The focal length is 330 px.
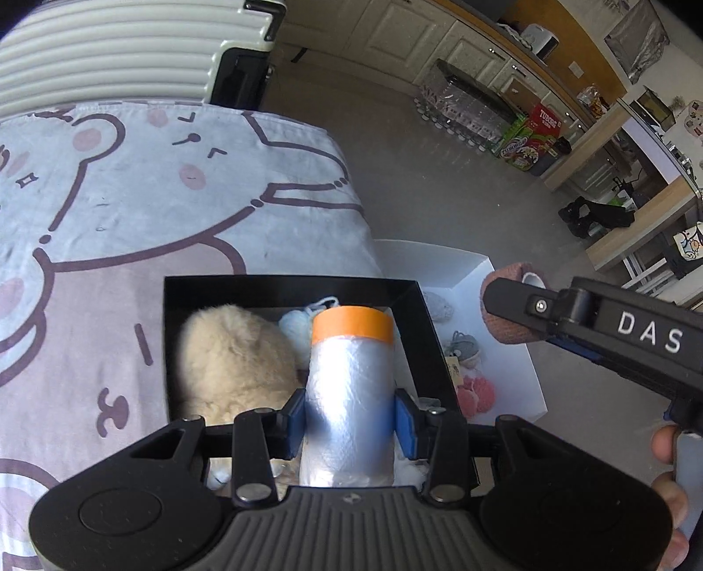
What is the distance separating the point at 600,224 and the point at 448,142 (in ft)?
2.867

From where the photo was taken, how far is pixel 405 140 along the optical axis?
94.6 cm

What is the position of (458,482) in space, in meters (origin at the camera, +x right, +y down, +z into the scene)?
(0.024, 0.035, 0.064)

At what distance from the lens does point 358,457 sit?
121 millimetres

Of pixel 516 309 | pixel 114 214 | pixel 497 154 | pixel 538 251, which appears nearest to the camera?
pixel 516 309

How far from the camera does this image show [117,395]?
0.629 feet

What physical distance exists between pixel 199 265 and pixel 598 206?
5.634 ft

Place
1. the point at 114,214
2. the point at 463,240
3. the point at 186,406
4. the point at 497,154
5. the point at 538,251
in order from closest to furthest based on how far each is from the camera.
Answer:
the point at 186,406
the point at 114,214
the point at 463,240
the point at 538,251
the point at 497,154

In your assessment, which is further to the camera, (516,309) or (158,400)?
(158,400)

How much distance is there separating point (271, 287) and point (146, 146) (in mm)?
277

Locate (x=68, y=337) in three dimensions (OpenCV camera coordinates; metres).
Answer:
(-0.223, 0.013, 0.187)

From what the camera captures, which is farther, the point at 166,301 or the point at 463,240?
the point at 463,240

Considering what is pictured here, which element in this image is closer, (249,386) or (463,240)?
(249,386)

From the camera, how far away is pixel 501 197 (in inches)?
42.29

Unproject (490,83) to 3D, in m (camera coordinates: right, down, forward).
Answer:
(0.660, -1.123, 1.140)

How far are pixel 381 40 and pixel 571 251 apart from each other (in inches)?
47.58

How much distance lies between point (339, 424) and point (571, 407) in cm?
84.9

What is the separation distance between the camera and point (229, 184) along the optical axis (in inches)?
12.73

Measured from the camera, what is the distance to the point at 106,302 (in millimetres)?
214

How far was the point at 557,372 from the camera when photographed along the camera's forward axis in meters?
0.736

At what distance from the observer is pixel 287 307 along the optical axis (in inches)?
10.02

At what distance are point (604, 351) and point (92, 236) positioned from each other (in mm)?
360

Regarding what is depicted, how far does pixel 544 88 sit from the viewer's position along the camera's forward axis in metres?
1.144
